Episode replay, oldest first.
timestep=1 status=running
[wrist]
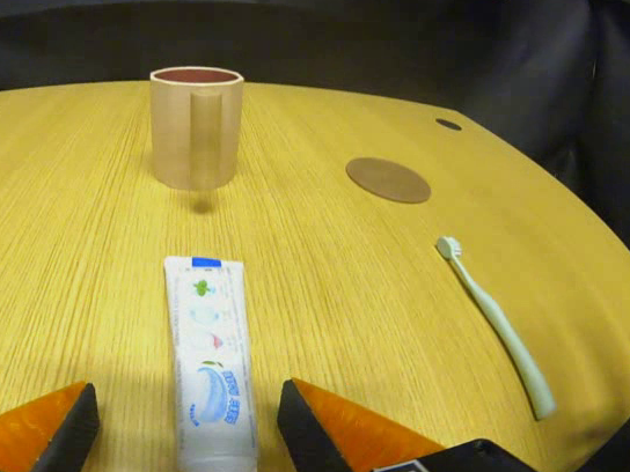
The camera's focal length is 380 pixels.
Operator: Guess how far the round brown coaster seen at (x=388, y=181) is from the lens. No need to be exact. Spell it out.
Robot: four hundred nineteen millimetres
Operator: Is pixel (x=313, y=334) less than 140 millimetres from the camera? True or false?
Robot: false
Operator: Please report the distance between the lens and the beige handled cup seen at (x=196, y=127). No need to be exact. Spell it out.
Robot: two hundred fifty-one millimetres
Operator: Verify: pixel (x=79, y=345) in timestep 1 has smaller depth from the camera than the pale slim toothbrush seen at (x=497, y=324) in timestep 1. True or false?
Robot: true
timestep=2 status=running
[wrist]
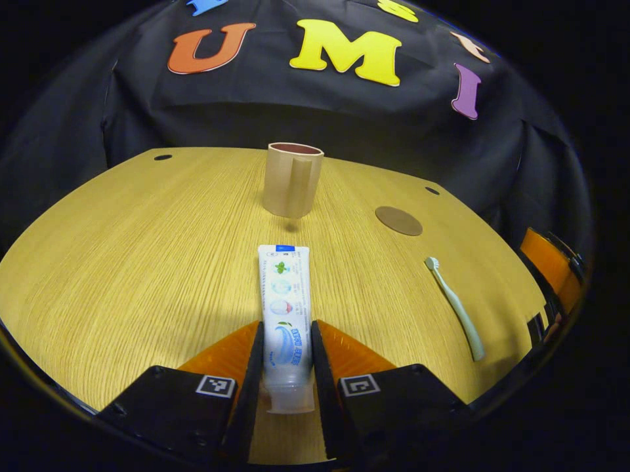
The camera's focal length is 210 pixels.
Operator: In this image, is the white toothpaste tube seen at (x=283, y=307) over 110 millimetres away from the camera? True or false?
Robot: true
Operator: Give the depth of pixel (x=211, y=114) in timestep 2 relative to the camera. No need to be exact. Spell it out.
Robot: five hundred twenty-four millimetres
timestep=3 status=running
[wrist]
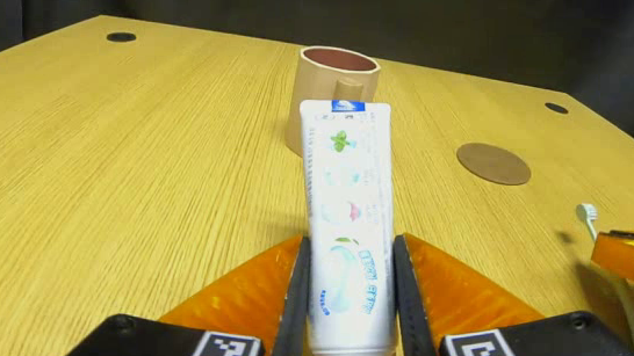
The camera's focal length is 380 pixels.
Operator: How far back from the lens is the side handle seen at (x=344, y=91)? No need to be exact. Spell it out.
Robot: three hundred four millimetres
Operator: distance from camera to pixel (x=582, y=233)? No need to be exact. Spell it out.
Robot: three hundred six millimetres
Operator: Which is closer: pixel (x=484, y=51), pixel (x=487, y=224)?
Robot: pixel (x=487, y=224)
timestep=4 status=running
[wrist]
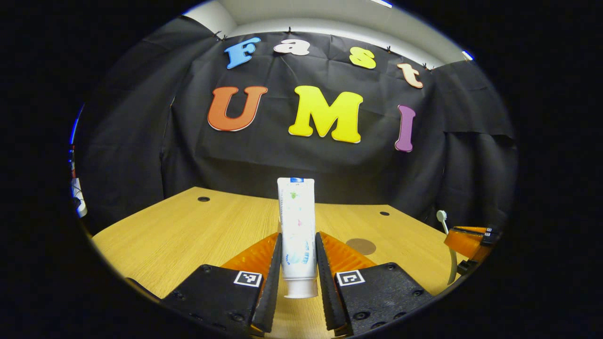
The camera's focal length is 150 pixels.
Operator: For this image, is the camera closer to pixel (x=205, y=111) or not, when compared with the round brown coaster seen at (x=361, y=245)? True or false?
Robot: false
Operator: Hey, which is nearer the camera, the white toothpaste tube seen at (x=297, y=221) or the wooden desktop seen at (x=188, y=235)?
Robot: the white toothpaste tube
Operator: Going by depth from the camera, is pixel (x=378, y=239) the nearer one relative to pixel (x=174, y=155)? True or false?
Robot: true
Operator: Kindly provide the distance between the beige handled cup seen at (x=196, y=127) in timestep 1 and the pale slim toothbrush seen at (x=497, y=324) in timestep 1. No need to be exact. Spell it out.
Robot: two hundred eighty-one millimetres
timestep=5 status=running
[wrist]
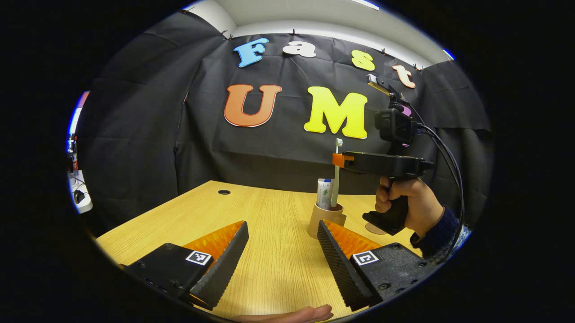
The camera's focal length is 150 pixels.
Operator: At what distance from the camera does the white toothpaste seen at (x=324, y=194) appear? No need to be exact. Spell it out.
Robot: three hundred forty-three millimetres
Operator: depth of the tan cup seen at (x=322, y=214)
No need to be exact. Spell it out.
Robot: three hundred sixteen millimetres
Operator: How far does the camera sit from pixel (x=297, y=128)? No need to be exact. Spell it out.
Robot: seven hundred thirty-three millimetres
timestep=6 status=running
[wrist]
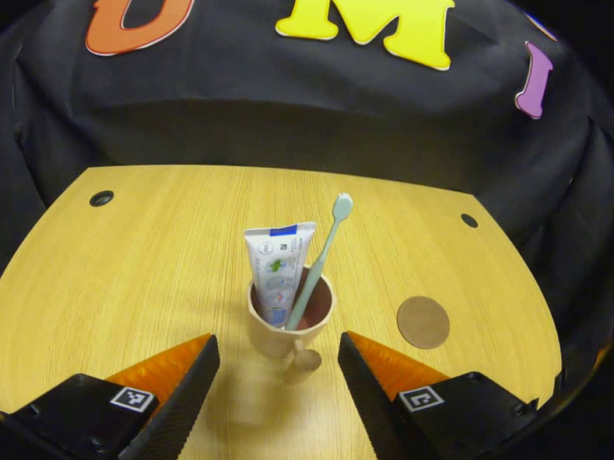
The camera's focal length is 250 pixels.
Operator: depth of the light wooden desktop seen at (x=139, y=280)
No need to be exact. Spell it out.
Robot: two hundred eighty-three millimetres
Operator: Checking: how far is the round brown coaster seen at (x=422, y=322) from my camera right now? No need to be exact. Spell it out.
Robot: three hundred eighteen millimetres
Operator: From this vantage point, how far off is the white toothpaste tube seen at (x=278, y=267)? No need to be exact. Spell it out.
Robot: one hundred seventy-seven millimetres
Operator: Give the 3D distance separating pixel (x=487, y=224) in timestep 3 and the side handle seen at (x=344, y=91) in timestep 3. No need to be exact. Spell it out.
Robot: one hundred eighty-seven millimetres
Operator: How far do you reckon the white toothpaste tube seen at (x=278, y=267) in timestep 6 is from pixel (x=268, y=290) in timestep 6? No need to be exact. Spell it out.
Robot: twenty-eight millimetres
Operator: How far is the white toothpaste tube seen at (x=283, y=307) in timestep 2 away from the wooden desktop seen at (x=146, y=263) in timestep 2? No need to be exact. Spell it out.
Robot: one hundred sixty-nine millimetres
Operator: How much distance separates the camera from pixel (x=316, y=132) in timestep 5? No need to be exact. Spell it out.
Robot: seven hundred thirty-one millimetres
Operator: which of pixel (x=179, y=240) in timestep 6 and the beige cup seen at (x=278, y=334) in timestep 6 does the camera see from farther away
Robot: pixel (x=179, y=240) in timestep 6
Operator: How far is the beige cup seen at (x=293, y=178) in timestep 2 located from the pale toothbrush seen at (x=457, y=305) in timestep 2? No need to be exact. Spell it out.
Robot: two hundred seventy-eight millimetres
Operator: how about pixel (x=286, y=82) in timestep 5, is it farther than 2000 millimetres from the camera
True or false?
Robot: false
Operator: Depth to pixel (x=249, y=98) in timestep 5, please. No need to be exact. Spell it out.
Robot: seven hundred thirty-four millimetres
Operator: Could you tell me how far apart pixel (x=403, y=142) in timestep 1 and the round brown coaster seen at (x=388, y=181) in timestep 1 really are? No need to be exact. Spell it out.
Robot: one hundred sixty-seven millimetres
